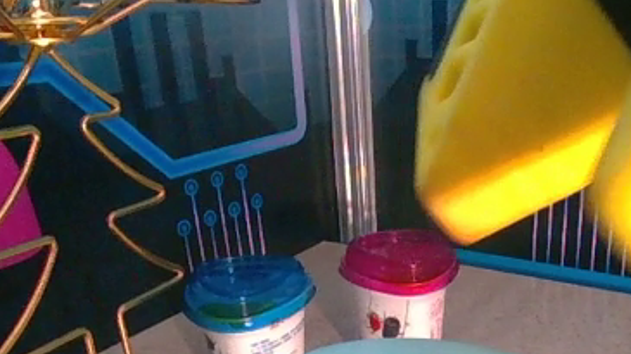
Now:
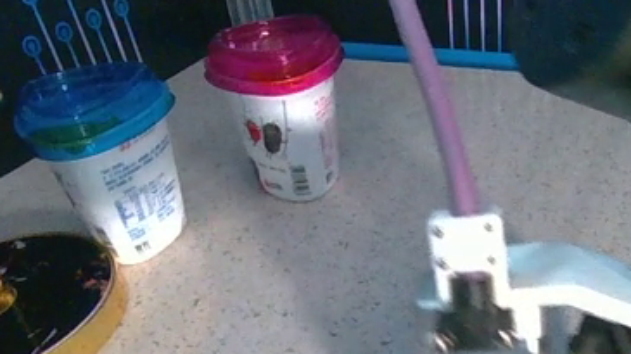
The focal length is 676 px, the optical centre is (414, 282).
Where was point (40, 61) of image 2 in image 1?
[187, 240]
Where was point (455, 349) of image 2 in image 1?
out of view
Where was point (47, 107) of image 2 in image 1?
[215, 286]
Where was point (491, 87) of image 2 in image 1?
[572, 299]
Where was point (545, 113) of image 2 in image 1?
[622, 328]
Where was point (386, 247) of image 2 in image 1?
out of view
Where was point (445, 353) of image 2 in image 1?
out of view
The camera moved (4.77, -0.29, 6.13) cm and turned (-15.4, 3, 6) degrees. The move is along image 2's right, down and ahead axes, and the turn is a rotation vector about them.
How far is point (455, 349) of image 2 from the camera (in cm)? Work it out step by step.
In image 1: out of view, so can't triangulate
Estimated depth ≈ 19.9 cm
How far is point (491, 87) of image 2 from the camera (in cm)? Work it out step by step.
In image 1: (572, 299)
Lens distortion: small
Without the rotation = (572, 299) rotated by (15.4, -3, -6) degrees = (531, 100)
Parallax in x = 531 - 491 = 40 px
Pixels from centre = 531 - 414 = 117 px
Depth = (focal length · move right - pixels from centre · move ahead) / parallax = (676 · 4.77 - 117 · 6.13) / 40 = (3224.52 - 717.21) / 40 = 2507.31 / 40 = 62.7 cm
